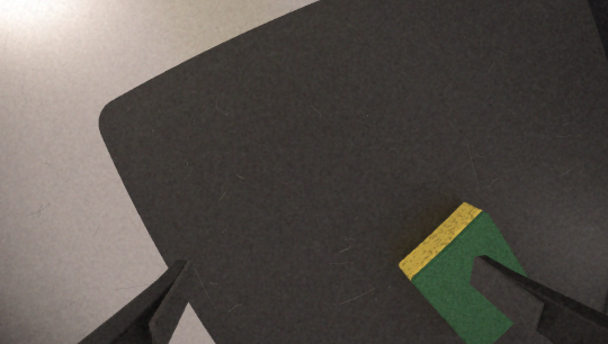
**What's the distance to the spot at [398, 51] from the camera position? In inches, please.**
~8.3 in

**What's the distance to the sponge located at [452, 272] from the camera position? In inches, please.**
~8.1 in

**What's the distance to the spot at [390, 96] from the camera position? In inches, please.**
~8.4 in

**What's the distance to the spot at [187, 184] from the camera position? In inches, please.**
~8.3 in

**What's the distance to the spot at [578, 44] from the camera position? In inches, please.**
~8.7 in

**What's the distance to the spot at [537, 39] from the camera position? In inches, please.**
~8.6 in

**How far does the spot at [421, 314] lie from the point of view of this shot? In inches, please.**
~9.5 in

